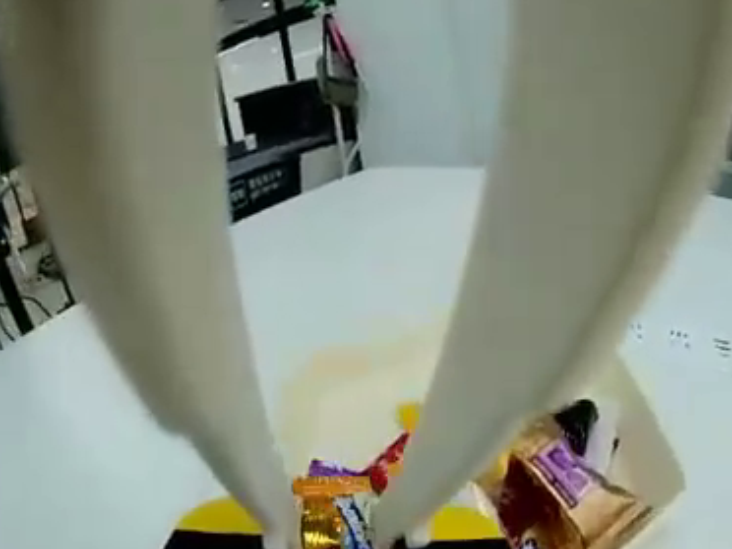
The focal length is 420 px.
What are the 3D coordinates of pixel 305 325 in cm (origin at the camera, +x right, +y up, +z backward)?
(-5.1, -4.4, -35.3)

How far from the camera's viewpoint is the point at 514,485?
0.458 ft

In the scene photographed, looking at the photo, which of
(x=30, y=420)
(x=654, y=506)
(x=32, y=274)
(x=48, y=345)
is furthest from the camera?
(x=32, y=274)

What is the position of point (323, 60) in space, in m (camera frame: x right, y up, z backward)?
(-0.235, 1.327, -2.308)

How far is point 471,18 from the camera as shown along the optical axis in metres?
2.114

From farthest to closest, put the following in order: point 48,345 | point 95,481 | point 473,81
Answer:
point 473,81 > point 48,345 > point 95,481

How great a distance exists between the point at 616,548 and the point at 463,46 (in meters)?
2.611

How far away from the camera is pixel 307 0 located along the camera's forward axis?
9.599 ft

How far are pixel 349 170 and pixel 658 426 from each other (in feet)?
8.476

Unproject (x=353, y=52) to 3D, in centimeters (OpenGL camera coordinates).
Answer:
(-5.5, 138.3, -231.5)

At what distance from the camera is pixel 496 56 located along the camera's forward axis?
215.8 centimetres

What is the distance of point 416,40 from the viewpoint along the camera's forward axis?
2.105 m

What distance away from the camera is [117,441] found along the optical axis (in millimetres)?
231

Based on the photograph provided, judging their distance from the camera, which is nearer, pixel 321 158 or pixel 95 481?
pixel 95 481

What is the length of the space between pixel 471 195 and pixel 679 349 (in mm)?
479

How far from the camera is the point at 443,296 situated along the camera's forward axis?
1.209ft

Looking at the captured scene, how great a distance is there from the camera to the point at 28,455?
0.214 m

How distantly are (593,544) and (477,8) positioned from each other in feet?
8.715

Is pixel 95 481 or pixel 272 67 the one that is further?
pixel 272 67

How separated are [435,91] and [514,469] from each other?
2.371 meters

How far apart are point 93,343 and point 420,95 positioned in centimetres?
226.7

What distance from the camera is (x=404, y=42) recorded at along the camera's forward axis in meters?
2.144

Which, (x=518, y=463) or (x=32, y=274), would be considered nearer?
(x=518, y=463)
